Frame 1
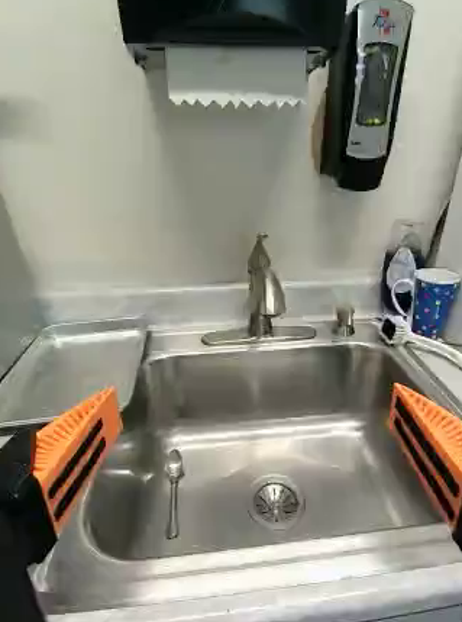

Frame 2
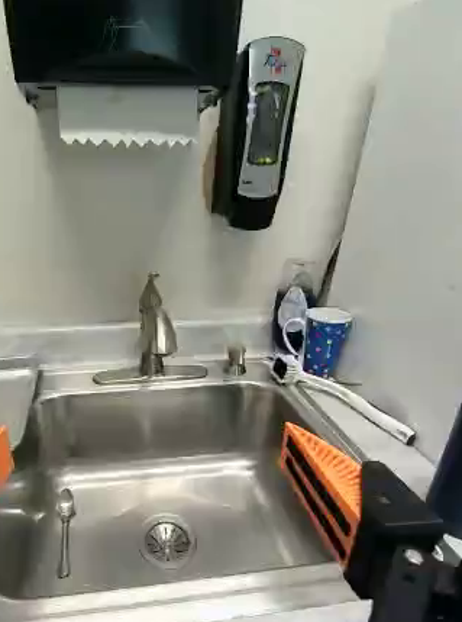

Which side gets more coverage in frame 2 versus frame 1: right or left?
Right.

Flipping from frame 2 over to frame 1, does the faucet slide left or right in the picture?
Right.

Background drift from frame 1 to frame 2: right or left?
Left.

